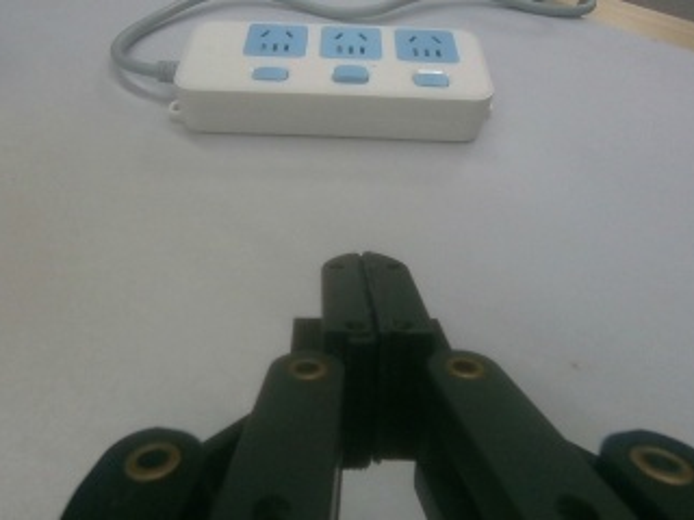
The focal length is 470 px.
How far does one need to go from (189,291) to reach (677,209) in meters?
0.239

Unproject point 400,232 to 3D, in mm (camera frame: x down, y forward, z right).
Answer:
(-13, 224, 25)

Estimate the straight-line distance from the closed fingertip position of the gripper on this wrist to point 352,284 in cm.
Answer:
1.4

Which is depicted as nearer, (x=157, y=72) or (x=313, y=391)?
(x=313, y=391)

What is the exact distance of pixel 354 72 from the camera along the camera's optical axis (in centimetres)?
24.4

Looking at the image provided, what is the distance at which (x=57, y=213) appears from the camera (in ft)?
0.716

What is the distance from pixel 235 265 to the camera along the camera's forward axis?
0.679 ft

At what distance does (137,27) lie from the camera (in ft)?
1.017

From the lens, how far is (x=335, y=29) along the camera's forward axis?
0.273 metres

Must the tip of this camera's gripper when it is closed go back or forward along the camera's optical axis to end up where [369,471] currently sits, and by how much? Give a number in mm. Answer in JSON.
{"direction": "forward", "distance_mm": 48}

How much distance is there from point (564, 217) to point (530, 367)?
0.087m

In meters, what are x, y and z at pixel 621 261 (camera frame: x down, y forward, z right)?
(0.001, 0.222, 0.125)

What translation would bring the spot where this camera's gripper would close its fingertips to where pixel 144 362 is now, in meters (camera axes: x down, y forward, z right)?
(0.033, 0.064, -0.080)

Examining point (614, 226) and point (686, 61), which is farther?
point (686, 61)

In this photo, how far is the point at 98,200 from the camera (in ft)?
0.738

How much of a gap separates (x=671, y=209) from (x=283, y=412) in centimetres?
25.3

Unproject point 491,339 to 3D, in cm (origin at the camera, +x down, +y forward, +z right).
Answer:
(3.2, 19.3, 5.8)

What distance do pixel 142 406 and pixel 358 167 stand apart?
15.3cm

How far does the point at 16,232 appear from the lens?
0.688ft

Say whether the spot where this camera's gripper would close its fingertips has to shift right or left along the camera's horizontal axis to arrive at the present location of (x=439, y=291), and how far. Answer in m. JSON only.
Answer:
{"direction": "right", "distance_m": 0.037}

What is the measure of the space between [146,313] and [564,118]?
254 mm

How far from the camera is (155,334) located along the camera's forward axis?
184 mm

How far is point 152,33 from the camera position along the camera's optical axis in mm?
318

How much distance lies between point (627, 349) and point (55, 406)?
0.221 meters

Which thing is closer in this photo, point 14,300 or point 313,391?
point 313,391

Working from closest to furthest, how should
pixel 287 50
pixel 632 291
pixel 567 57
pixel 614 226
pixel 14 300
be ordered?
1. pixel 14 300
2. pixel 632 291
3. pixel 614 226
4. pixel 287 50
5. pixel 567 57

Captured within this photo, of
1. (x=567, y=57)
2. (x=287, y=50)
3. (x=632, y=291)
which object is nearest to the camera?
(x=632, y=291)
